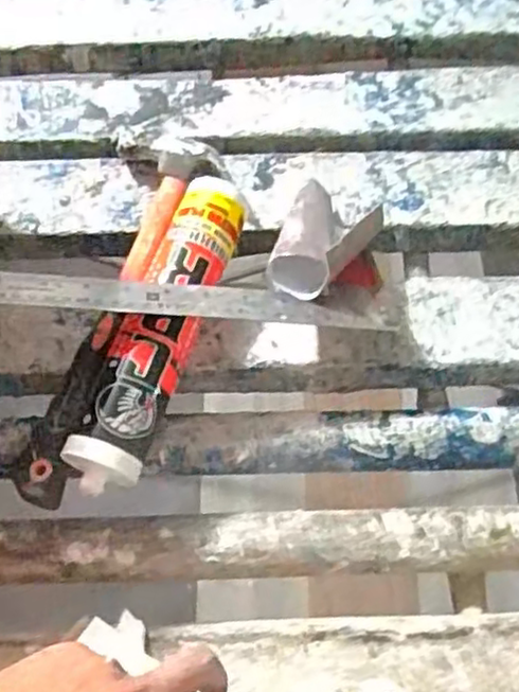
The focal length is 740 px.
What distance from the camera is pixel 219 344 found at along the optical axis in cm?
52.5

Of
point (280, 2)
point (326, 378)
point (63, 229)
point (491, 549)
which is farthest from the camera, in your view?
point (280, 2)

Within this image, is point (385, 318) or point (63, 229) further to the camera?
point (63, 229)

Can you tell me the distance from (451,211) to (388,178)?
5.6cm

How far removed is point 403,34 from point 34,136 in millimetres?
326

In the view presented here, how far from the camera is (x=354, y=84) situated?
608 mm

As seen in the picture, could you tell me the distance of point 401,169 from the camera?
57.7cm

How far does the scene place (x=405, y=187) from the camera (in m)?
0.571

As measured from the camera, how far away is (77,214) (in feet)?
1.908

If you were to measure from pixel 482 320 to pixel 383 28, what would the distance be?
11.20 inches

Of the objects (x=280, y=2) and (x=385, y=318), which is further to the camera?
(x=280, y=2)

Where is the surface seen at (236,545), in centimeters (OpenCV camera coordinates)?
(-1.5, 12.7, 48.0)

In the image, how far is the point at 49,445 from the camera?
0.481 metres

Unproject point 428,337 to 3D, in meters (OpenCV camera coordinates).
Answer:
(0.119, -0.006, 0.521)

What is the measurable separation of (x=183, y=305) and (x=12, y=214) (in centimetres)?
20.0

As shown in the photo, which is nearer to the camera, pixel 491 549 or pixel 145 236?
pixel 491 549

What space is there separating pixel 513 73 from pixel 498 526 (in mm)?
371

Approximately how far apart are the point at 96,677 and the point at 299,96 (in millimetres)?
454

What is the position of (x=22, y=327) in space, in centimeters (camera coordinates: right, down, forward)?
(-17.2, -1.3, 54.1)

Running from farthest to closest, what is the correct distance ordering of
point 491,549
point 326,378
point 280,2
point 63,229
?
point 280,2
point 63,229
point 326,378
point 491,549

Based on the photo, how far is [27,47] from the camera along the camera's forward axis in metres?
0.655

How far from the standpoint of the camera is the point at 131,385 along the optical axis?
0.460m

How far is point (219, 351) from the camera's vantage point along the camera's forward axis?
0.526 meters
